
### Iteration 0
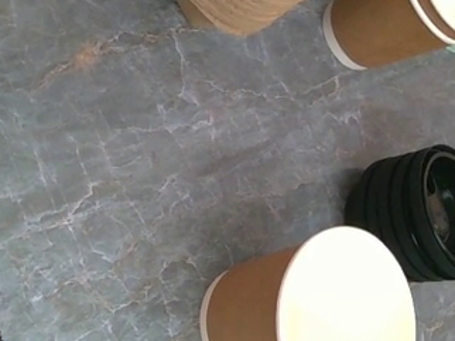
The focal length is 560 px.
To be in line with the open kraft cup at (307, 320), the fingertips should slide 16 mm right.

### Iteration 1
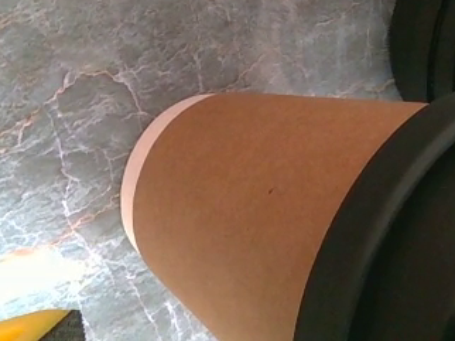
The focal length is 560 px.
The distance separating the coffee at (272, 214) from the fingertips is 24 mm.

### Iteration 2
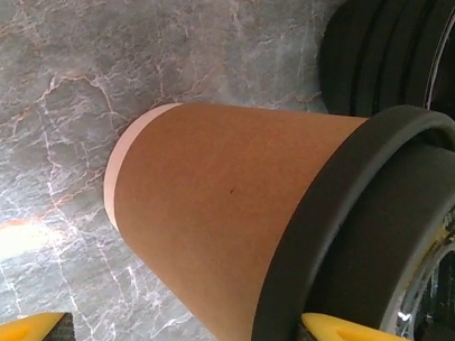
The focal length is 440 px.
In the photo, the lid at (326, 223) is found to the right of the gripper.

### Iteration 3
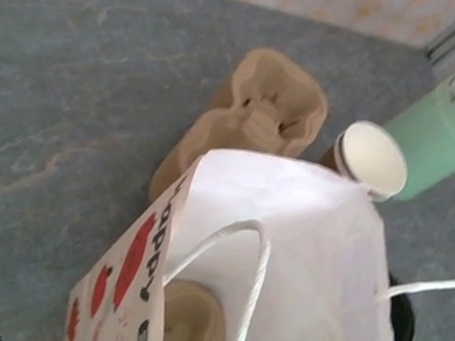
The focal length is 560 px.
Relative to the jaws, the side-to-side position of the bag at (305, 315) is 23 mm right.

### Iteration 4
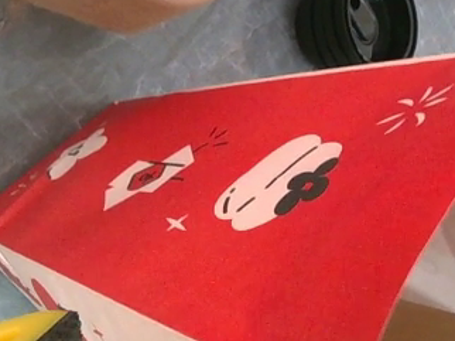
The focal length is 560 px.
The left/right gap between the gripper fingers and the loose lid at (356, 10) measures 62 mm right.
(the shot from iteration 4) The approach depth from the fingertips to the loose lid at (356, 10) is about 345 mm.

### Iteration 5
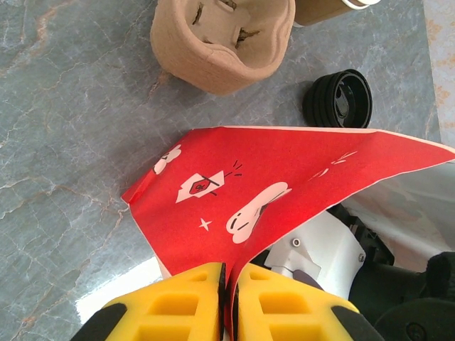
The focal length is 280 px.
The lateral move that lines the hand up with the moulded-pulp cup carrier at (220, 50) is 6 mm left.
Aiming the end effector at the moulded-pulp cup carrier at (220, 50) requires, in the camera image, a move up.
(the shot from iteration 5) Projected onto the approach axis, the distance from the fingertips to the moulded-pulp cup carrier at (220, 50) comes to 166 mm.
